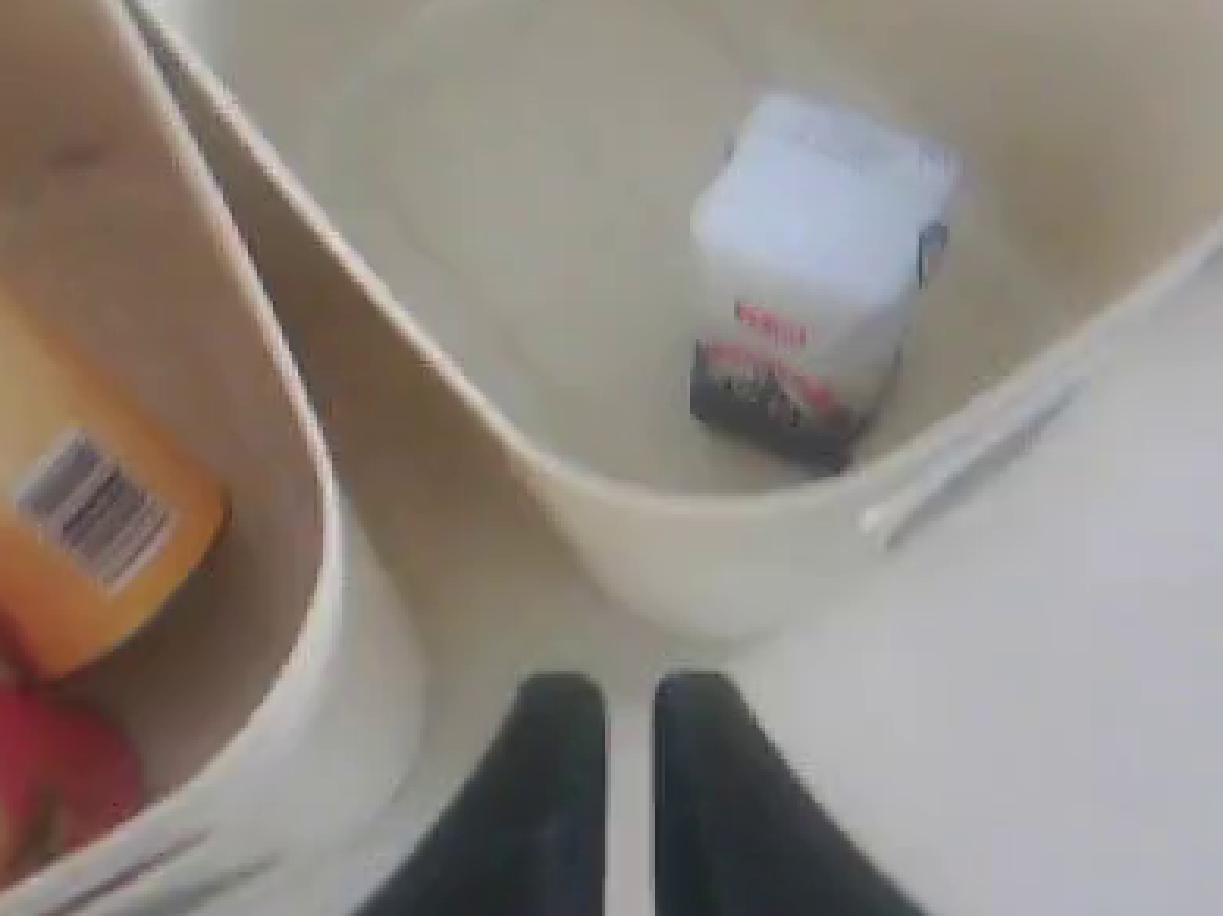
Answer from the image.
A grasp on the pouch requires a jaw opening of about 5.1 cm.
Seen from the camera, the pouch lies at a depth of 32.5 cm.
